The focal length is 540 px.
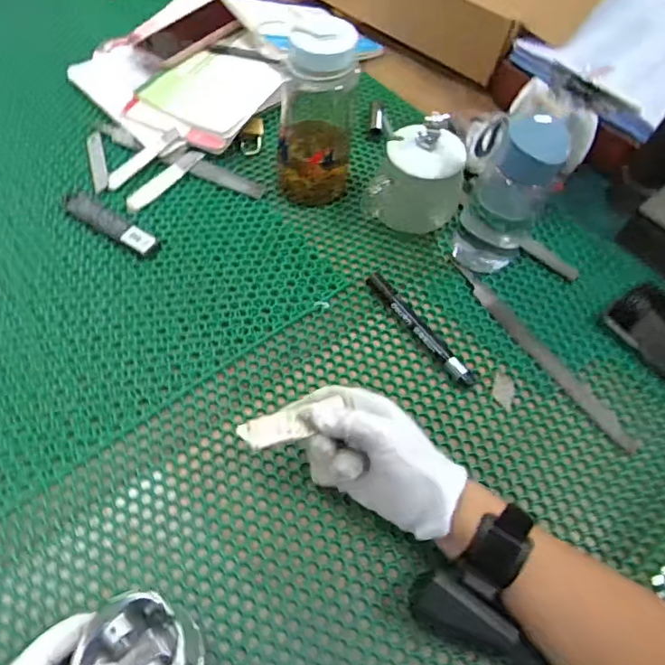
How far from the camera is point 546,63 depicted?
665 millimetres

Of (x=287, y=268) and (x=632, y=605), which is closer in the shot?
(x=632, y=605)

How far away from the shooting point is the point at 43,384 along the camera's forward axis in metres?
0.45

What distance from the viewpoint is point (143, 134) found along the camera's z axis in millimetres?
618

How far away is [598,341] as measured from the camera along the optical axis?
54.7 cm

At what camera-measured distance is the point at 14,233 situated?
0.54 metres

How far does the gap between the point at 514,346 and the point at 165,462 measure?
13.53 inches

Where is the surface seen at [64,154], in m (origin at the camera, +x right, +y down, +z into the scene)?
(-0.313, -0.208, 0.601)

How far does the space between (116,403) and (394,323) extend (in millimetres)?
272

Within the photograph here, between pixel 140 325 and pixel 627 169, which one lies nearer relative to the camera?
pixel 140 325

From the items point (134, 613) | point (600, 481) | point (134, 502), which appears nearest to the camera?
point (134, 613)

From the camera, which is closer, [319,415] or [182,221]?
[319,415]

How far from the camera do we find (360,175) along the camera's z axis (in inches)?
25.05

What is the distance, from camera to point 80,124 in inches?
24.68

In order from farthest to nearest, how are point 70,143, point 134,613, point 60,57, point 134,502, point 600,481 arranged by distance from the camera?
1. point 60,57
2. point 70,143
3. point 600,481
4. point 134,502
5. point 134,613

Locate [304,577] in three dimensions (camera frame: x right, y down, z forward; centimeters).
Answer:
(-2.3, 18.7, 41.0)

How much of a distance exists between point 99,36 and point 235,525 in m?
0.70

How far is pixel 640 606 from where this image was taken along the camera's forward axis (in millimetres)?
377

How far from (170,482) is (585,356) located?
0.40 metres

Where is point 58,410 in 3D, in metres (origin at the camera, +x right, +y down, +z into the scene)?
(-0.237, 0.067, 0.444)

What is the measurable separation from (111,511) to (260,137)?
1.488 ft

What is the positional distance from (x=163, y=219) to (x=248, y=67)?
8.91 inches

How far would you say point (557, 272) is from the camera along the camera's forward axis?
59.4 cm
